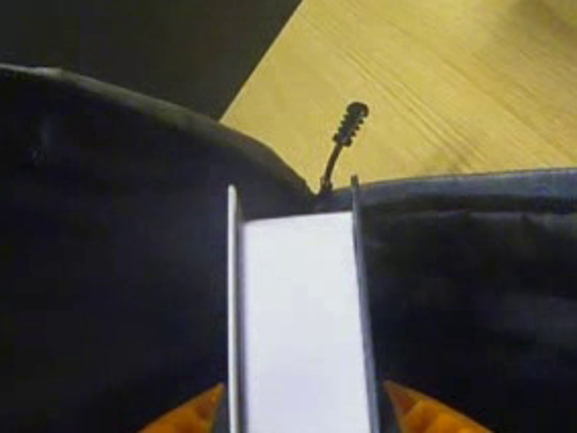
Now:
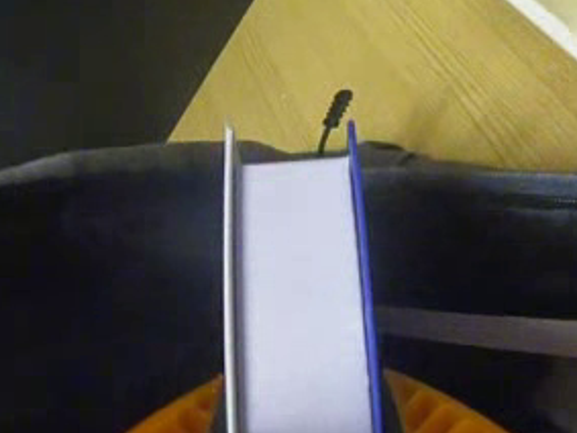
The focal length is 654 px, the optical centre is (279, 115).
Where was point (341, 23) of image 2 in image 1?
[334, 99]
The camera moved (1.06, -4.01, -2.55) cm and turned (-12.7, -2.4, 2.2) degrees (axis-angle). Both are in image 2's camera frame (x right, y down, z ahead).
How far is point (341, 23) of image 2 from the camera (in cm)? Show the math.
Same point in image 1: (334, 99)
Lens distortion: too large to triangulate
Depth ≈ 47.7 cm
